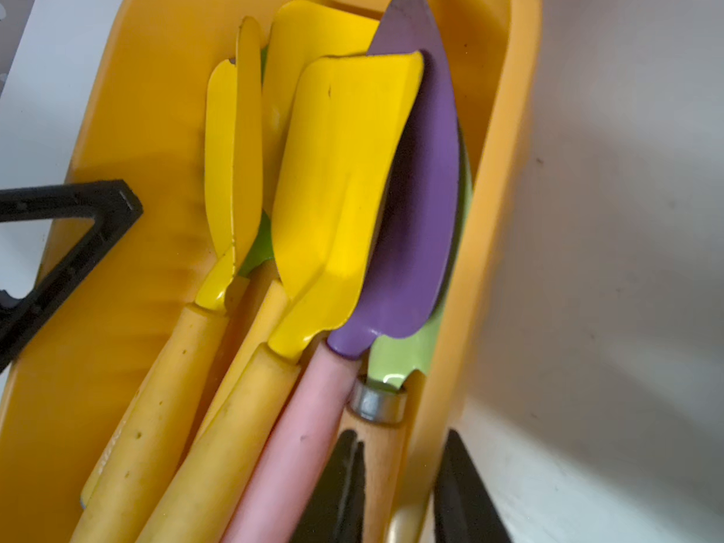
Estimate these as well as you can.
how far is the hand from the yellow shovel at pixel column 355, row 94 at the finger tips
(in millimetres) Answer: approximately 94 mm
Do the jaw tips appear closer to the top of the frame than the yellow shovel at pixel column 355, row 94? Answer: no
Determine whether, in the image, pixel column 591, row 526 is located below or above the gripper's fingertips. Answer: below
